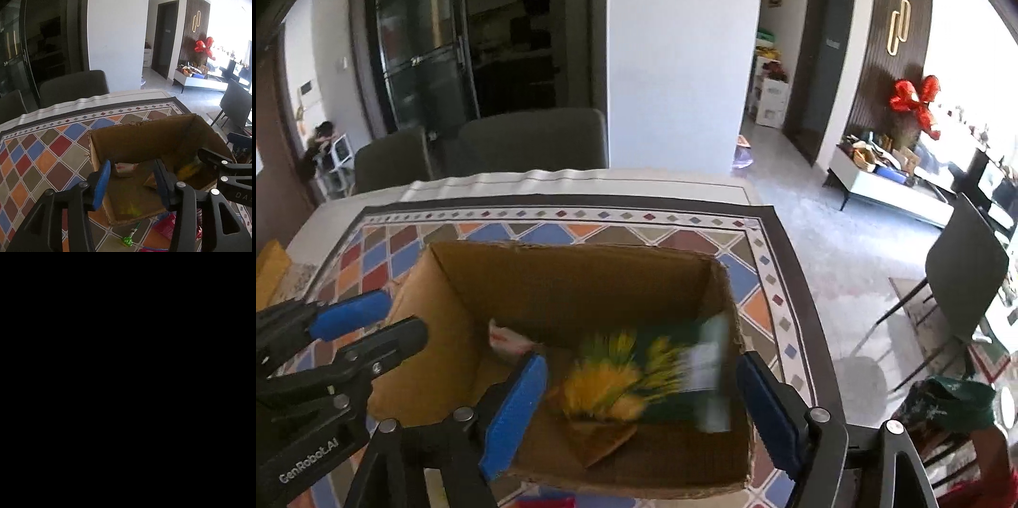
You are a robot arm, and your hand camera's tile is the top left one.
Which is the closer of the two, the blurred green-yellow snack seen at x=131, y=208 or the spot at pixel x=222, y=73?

the blurred green-yellow snack seen at x=131, y=208

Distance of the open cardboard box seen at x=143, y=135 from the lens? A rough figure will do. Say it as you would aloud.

nine inches

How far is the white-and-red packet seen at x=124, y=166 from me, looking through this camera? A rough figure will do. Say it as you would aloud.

ten inches

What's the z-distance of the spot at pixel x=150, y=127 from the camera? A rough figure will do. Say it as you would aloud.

nine inches

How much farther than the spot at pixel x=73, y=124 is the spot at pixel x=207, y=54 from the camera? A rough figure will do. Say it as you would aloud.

fifty inches

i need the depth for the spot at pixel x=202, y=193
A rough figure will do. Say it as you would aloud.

two inches

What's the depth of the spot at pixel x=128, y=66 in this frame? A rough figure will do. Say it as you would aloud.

forty-eight inches

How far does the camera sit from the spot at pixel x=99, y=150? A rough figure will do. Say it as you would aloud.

nine inches

